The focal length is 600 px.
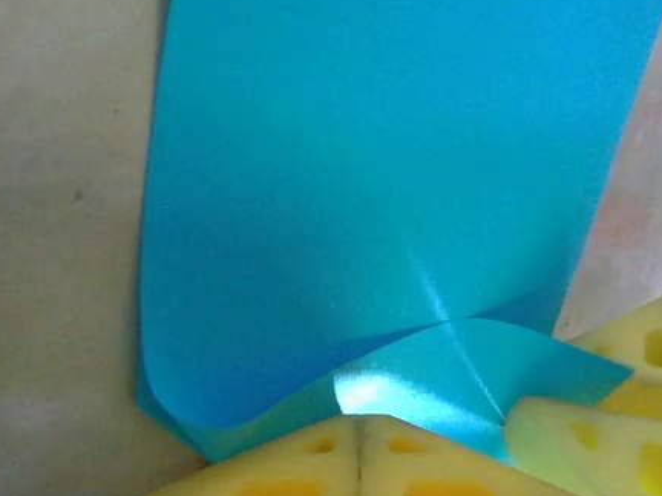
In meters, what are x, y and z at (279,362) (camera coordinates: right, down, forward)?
(-0.007, 0.015, 0.079)

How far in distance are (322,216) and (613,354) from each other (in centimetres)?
7.6

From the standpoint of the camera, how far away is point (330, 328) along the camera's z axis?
8.4 cm

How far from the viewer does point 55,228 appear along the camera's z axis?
0.180 feet

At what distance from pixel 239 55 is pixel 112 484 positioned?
4.9 centimetres

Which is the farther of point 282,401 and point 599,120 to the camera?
point 599,120

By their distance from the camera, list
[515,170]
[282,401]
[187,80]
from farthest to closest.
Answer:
[515,170], [282,401], [187,80]

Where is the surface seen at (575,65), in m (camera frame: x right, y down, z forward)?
(0.045, -0.034, 0.108)

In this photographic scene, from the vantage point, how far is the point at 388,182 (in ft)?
0.273

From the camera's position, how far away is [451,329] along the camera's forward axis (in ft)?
0.343

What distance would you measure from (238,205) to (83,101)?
20mm

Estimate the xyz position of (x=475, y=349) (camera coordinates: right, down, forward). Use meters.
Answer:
(0.027, 0.019, 0.111)

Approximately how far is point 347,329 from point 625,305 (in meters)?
0.117

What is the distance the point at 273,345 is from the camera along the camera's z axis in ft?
0.255

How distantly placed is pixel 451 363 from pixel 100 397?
0.063m

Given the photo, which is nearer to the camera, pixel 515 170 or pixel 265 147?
pixel 265 147

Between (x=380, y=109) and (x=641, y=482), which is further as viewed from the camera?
(x=641, y=482)

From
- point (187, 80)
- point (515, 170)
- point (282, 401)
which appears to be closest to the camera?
point (187, 80)

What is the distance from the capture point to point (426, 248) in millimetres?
94

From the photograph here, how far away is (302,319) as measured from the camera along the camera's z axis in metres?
0.080

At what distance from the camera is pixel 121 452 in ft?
0.221

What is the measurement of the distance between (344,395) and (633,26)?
9.5 cm

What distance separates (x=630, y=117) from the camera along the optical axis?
13.3cm
